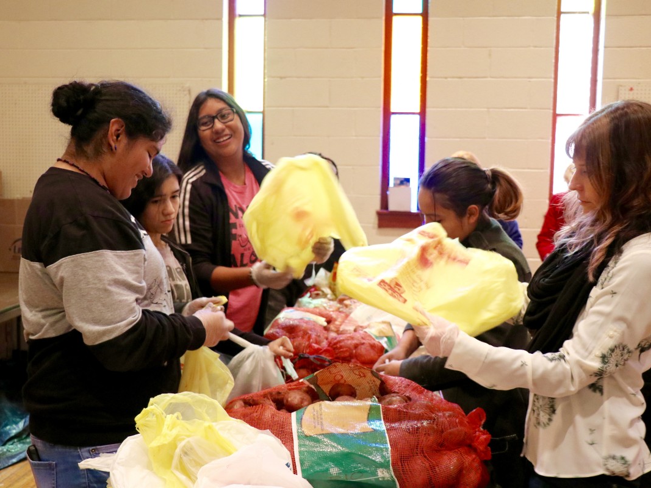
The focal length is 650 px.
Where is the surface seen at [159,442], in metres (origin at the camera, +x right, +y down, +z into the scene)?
(-0.32, 0.38, 1.23)

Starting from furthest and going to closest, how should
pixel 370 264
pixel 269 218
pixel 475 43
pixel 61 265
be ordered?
1. pixel 475 43
2. pixel 269 218
3. pixel 370 264
4. pixel 61 265

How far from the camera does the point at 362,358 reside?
2.08m

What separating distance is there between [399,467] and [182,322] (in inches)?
22.2

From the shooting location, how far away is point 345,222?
6.22ft

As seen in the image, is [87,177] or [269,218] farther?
[269,218]

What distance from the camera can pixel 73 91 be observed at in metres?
1.33

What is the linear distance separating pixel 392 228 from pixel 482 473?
10.4 ft

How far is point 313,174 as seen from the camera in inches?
74.2

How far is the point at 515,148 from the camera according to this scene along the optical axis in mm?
4350

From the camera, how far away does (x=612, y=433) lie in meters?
1.30

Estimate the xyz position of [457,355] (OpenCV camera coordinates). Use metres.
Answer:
(0.28, 0.23, 1.36)

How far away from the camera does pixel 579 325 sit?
4.24ft

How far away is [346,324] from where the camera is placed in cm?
257

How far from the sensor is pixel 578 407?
1332mm

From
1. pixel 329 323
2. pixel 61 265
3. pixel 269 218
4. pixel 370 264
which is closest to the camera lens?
pixel 61 265

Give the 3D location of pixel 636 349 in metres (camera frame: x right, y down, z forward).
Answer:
(0.62, 0.21, 1.28)

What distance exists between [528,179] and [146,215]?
313 cm

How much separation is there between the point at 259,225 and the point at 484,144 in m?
2.80

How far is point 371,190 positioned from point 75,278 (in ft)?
11.2

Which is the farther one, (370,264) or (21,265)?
(370,264)

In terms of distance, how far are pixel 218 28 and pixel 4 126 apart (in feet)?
5.60
